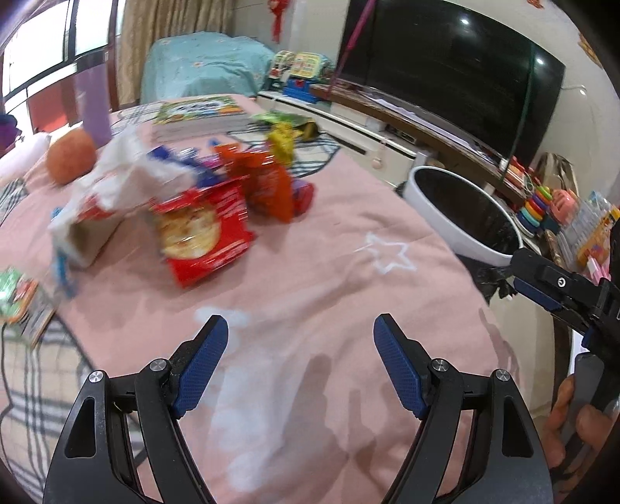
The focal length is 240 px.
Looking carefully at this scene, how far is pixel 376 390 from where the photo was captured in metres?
0.127

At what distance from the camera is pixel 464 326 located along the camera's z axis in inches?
6.61

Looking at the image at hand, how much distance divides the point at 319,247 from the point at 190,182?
11.7 centimetres

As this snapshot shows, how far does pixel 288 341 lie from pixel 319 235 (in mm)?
104

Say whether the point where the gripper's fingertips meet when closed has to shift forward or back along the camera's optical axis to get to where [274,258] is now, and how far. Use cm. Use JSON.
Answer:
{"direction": "forward", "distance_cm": 5.8}

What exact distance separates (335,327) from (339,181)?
0.191m

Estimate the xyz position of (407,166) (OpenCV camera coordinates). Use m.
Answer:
(0.521, -0.421, 1.008)

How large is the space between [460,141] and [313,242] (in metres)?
1.150

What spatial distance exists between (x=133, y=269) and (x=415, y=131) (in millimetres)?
1158

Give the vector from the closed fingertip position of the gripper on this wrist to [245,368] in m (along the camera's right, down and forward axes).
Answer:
(-0.030, 0.031, -0.004)

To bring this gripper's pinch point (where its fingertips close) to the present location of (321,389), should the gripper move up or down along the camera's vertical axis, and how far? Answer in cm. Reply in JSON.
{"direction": "down", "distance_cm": 4.4}

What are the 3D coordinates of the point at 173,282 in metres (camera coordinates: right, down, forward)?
(-0.092, 0.020, 0.158)

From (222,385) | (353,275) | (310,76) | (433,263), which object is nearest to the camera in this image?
(222,385)

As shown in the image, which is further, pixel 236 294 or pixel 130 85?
pixel 130 85

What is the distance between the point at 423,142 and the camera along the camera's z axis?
0.997 meters

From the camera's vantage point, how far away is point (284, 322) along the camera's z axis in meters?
0.151

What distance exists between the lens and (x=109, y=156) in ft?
0.421

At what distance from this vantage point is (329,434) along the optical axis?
0.105 m

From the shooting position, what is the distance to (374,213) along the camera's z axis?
0.245 metres

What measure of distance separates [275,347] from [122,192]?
134 mm

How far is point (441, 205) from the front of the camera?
36.8 cm

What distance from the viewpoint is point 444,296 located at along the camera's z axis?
0.186m

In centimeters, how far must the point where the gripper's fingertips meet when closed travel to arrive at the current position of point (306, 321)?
2.6

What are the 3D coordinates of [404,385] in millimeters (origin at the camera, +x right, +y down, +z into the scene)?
(40, 49, 74)

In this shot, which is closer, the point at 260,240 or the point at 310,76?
the point at 260,240

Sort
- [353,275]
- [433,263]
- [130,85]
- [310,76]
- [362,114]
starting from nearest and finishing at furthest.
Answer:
[353,275] < [433,263] < [362,114] < [310,76] < [130,85]
